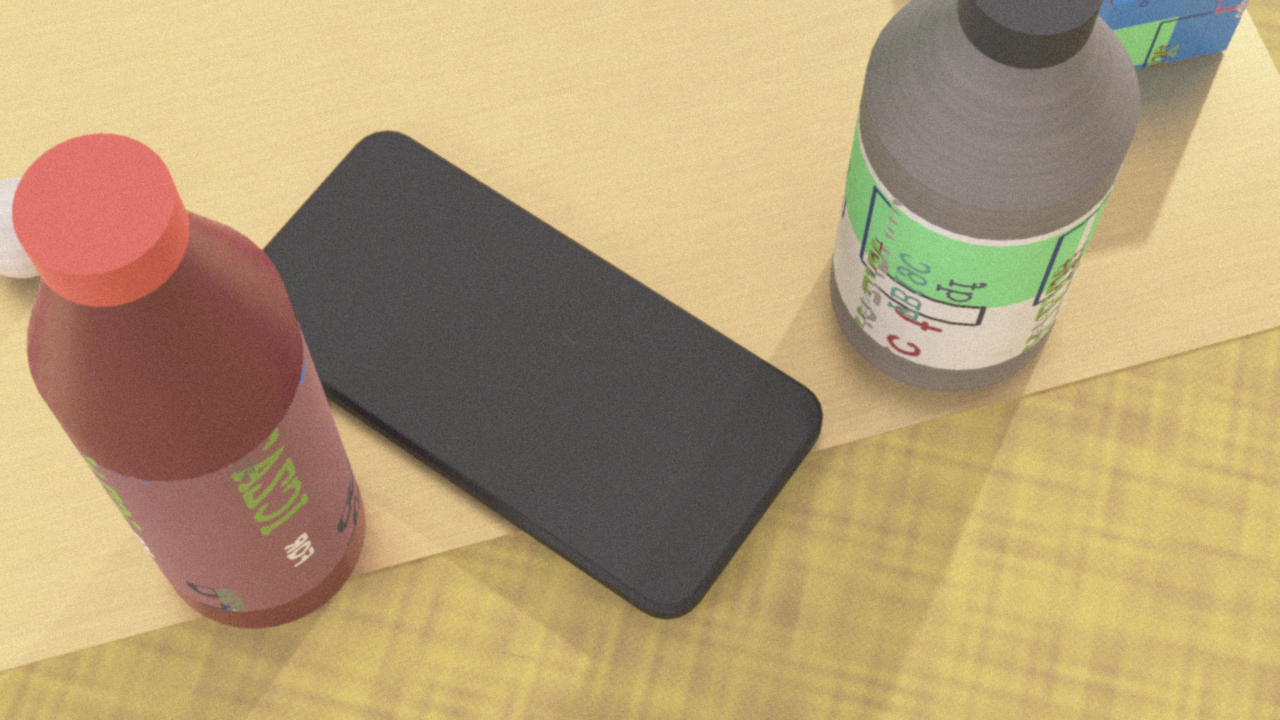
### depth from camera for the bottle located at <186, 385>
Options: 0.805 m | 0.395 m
0.395 m

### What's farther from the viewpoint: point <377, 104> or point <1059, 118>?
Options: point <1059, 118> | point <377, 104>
point <377, 104>

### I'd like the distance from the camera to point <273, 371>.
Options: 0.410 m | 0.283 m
0.410 m

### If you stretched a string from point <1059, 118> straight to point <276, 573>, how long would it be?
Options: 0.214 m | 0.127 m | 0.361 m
0.214 m

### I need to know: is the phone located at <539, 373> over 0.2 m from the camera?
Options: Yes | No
Yes

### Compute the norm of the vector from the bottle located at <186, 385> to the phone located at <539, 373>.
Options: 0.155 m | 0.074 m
0.155 m

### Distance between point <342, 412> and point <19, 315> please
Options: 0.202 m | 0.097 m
0.097 m

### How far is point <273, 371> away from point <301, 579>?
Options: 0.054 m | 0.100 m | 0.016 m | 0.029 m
0.100 m

